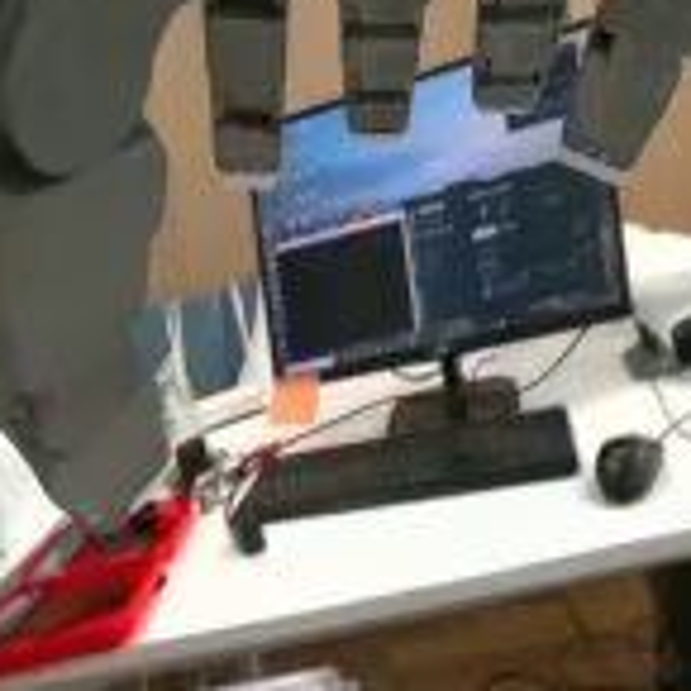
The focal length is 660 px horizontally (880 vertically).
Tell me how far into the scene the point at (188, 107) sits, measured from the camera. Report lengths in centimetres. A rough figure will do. 261
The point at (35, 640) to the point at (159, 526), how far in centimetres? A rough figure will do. 21
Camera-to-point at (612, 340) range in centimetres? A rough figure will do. 112
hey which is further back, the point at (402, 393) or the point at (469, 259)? point at (402, 393)
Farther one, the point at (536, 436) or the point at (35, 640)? point at (536, 436)
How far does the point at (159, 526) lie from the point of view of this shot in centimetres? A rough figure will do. 85
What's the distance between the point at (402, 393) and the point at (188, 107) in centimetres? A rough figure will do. 182
